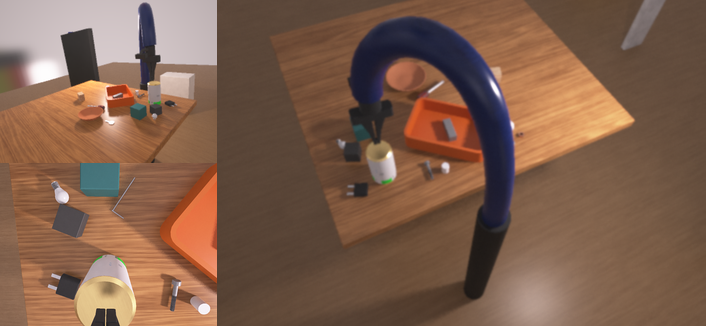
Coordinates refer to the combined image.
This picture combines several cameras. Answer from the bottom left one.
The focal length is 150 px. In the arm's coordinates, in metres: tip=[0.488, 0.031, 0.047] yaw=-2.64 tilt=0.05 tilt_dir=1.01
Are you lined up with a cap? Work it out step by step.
Cap: pixel (200, 305)
Where the gripper would land: (106, 301)
Gap right in the picture ≈ 0.153 m
Gap up in the picture ≈ -0.051 m
Picture right, in the arm's axes = (cos(yaw), sin(yaw)) = (cos(-2.64), sin(-2.64)) = (-0.877, -0.481)
Picture up, in the arm's axes = (-sin(yaw), cos(yaw)) = (0.481, -0.877)
Move = gap right * picture right + gap up * picture up = 0.153 * (-0.877, -0.481) + (-0.051) * (0.481, -0.877) = (-0.159, -0.029) m
Target = tip + move = (0.488, 0.031) + (-0.159, -0.029) = (0.329, 0.002) m
Distance to move = sqrt((-0.159)^2 + (-0.029)^2) = 0.162 m
Lined up (within 0.02 m)? 0.162 >= 0.02, so no
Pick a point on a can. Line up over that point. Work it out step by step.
Can: pixel (105, 291)
Where the gripper would land: (106, 301)
Gap right in the picture ≈ -0.001 m
Gap up in the picture ≈ 0.010 m
Picture right, in the arm's axes = (cos(yaw), sin(yaw)) = (cos(-2.64), sin(-2.64)) = (-0.877, -0.481)
Picture up, in the arm's axes = (-sin(yaw), cos(yaw)) = (0.481, -0.877)
Move = gap right * picture right + gap up * picture up = -0.001 * (-0.877, -0.481) + 0.010 * (0.481, -0.877) = (0.006, -0.008) m
Target = tip + move = (0.488, 0.031) + (0.006, -0.008) = (0.494, 0.023) m
Distance to move = sqrt(0.006^2 + (-0.008)^2) = 0.010 m
Lined up before the move (within 0.02 m)? 0.010 < 0.02, so yes
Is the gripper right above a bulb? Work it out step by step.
Bulb: pixel (60, 193)
Where the gripper would land: (106, 301)
Gap right in the picture ≈ -0.083 m
Gap up in the picture ≈ 0.125 m
Picture right, in the arm's axes = (cos(yaw), sin(yaw)) = (cos(-2.64), sin(-2.64)) = (-0.877, -0.481)
Picture up, in the arm's axes = (-sin(yaw), cos(yaw)) = (0.481, -0.877)
Move = gap right * picture right + gap up * picture up = -0.083 * (-0.877, -0.481) + 0.125 * (0.481, -0.877) = (0.133, -0.070) m
Target = tip + move = (0.488, 0.031) + (0.133, -0.070) = (0.621, -0.039) m
Distance to move = sqrt(0.133^2 + (-0.070)^2) = 0.150 m
Lined up (within 0.02 m)? 0.150 >= 0.02, so no
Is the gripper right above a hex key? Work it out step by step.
Hex key: pixel (121, 198)
Where the gripper would land: (106, 301)
Gap right in the picture ≈ 0.017 m
Gap up in the picture ≈ 0.124 m
Picture right, in the arm's axes = (cos(yaw), sin(yaw)) = (cos(-2.64), sin(-2.64)) = (-0.877, -0.481)
Picture up, in the arm's axes = (-sin(yaw), cos(yaw)) = (0.481, -0.877)
Move = gap right * picture right + gap up * picture up = 0.017 * (-0.877, -0.481) + 0.124 * (0.481, -0.877) = (0.045, -0.117) m
Target = tip + move = (0.488, 0.031) + (0.045, -0.117) = (0.533, -0.086) m
Distance to move = sqrt(0.045^2 + (-0.117)^2) = 0.125 m
Lined up (within 0.02 m)? 0.125 >= 0.02, so no
